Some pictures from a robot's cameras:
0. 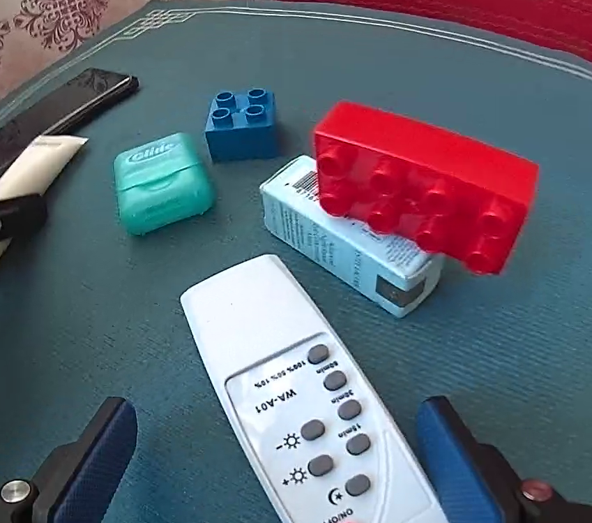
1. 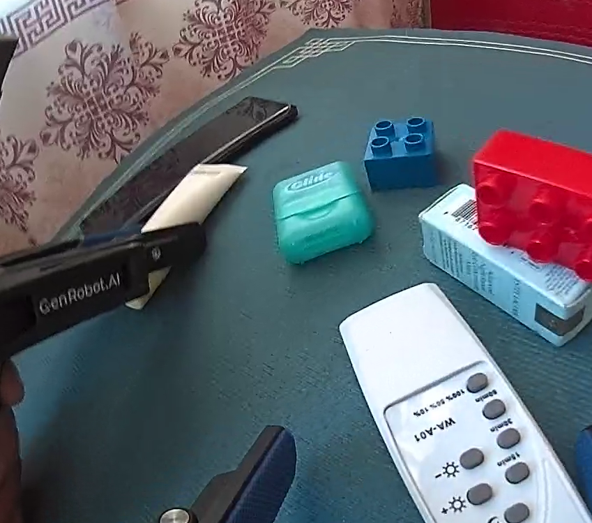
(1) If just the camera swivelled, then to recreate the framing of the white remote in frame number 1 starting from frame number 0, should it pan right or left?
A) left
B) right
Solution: A
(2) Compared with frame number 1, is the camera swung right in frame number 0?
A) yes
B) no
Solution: A
